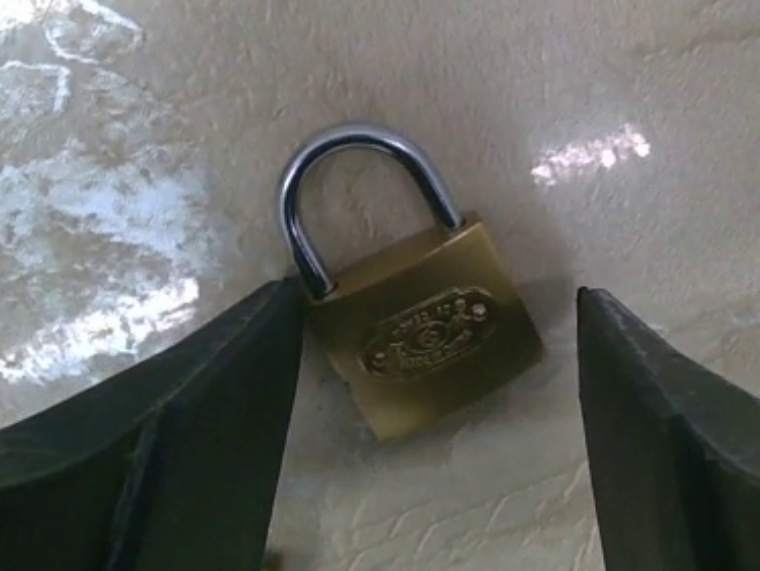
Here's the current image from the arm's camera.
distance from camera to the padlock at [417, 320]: 14.5 cm
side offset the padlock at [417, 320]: Left by 0.3 cm
